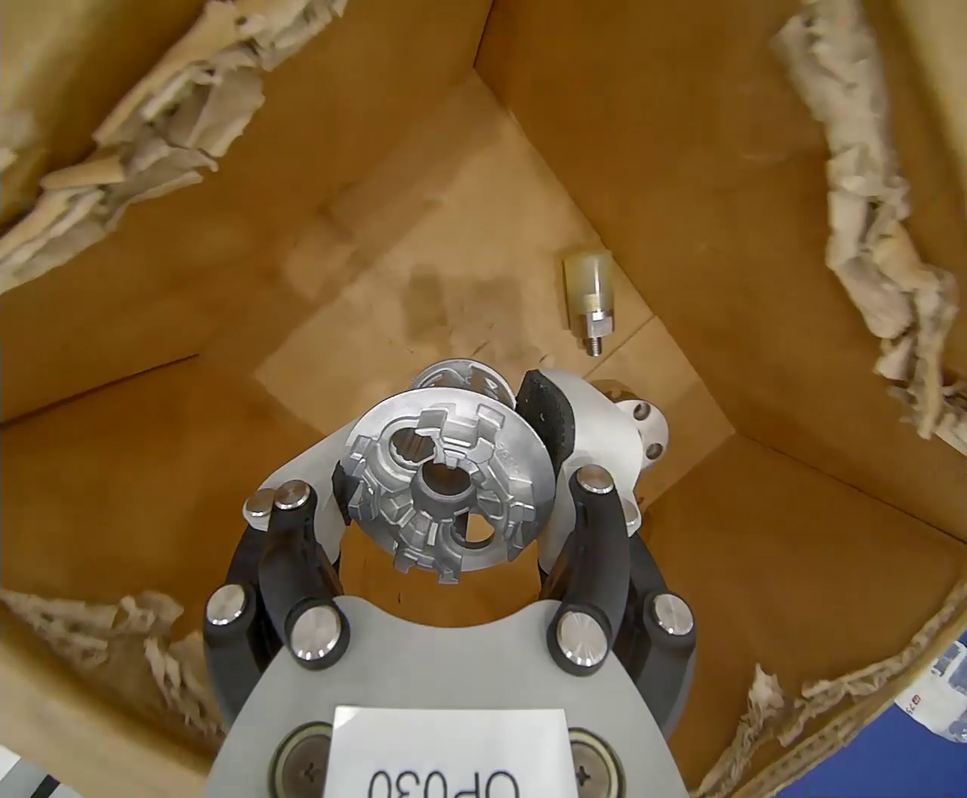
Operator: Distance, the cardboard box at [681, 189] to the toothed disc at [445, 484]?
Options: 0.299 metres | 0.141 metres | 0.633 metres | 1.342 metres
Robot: 0.141 metres
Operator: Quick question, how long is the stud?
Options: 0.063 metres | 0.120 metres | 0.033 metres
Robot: 0.063 metres
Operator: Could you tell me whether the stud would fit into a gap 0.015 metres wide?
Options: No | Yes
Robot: No
